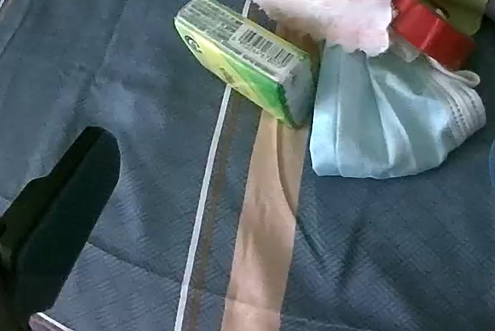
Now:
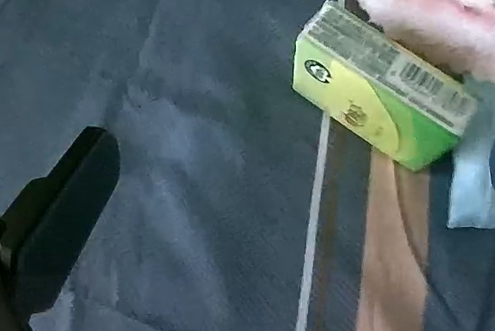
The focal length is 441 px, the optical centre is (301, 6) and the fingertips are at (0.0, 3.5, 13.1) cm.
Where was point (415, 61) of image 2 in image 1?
[254, 29]
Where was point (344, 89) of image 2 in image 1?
[210, 56]
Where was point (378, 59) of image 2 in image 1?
[225, 29]
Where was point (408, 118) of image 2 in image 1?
[247, 72]
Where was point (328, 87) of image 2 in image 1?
[203, 56]
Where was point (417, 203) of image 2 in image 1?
[295, 155]
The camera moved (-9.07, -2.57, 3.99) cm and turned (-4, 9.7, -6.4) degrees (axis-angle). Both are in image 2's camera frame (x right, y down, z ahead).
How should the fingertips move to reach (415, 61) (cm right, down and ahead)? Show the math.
In image 1: (254, 29)
Lens distortion: small
Corrected for the turn = (254, 29) rotated by (4, -9.7, 6.4) degrees = (176, -11)
Shift in x = 176 − 415 = -239 px
Pixels from centre = 176 − 301 = -125 px
Depth = (focal length × move right − pixels from centre × move ahead) ÷ shift = (441 × (-9.07) − (-125) × 3.99) ÷ (-239) = (-3999.87 − (-498.75)) ÷ (-239) = -3501.12 ÷ (-239) = 14.6 cm
Right of the camera = (x − centre x) × depth ÷ focal length = (415 − 301) × 14.6 ÷ 441 = 3.8 cm
Down from the camera = (y − centre y) × depth ÷ focal length = (61 − 6) × 14.6 ÷ 441 = 1.8 cm
From the fingertips = (right, down, depth) − fingertips = (3.8, 1.8, 14.6) − (0.0, 3.5, 13.1) = (3.8, -1.7, 1.5) cm
Between the fingers? no
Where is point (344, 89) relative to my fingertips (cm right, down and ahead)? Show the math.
In image 1: (210, 56)
Lens distortion: small
Corrected for the turn = (210, 56) rotated by (4, -9.7, 6.4) degrees = (126, 12)
Shift in x = 126 − 344 = -218 px
Pixels from centre = 126 − 301 = -175 px
Depth = (focal length × move right − pixels from centre × move ahead) ÷ shift = (441 × (-9.07) − (-175) × 3.99) ÷ (-218) = (-3999.87 − (-698.25)) ÷ (-218) = -3301.62 ÷ (-218) = 15.1 cm
Right of the camera = (x − centre x) × depth ÷ focal length = (344 − 301) × 15.1 ÷ 441 = 1.5 cm
Down from the camera = (y − centre y) × depth ÷ focal length = (89 − 6) × 15.1 ÷ 441 = 2.8 cm
From the fingertips = (right, down, depth) − fingertips = (1.5, 2.8, 15.1) − (0.0, 3.5, 13.1) = (1.5, -0.7, 2.0) cm
Between the fingers? no
